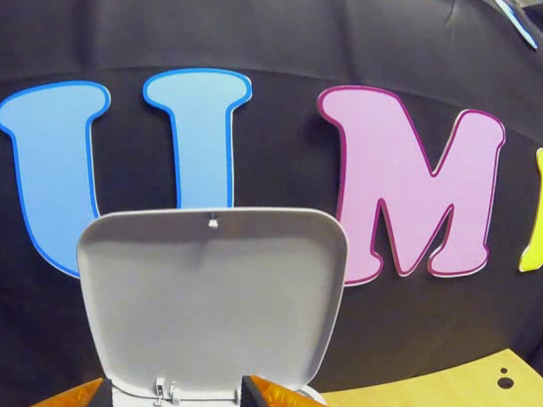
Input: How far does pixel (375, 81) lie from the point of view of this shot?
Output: 404mm
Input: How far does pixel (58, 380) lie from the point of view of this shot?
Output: 439mm
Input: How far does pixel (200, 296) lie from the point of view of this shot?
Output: 226mm
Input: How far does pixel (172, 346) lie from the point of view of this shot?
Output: 230mm
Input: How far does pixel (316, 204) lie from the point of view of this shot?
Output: 423mm
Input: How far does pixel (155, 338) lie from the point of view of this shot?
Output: 226mm
